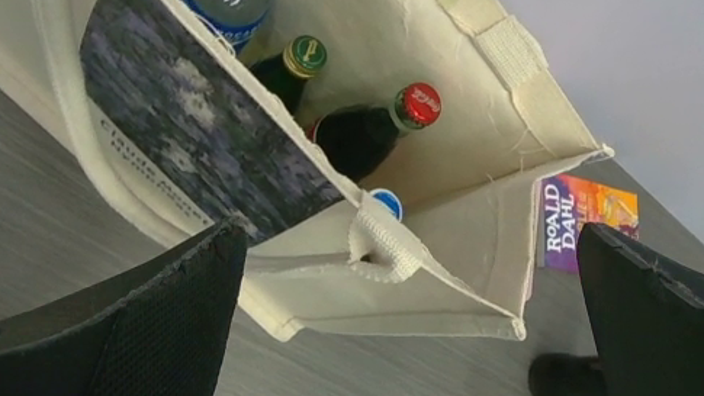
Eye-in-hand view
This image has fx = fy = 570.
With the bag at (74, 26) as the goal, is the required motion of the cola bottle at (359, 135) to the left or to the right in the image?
Left

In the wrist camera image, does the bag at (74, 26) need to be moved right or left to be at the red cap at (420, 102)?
Right

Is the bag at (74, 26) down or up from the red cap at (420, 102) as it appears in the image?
Up

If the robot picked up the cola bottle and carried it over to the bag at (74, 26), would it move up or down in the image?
Up

